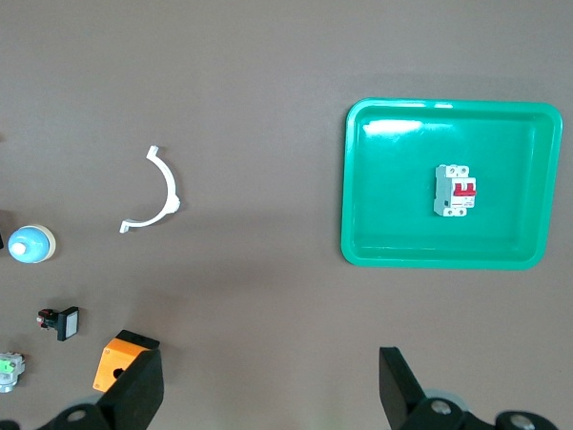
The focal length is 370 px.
1. Estimate the real-world distance between the point at 89,316 and the green tray near 359,247. Answer in inches. Round it.
Around 19in
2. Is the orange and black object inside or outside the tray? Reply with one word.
Outside
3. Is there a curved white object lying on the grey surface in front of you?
Yes, there is.
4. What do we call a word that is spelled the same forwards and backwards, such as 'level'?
A word that reads the same in both directions is called a palindrome.
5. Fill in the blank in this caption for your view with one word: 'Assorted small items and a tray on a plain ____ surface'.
Grey
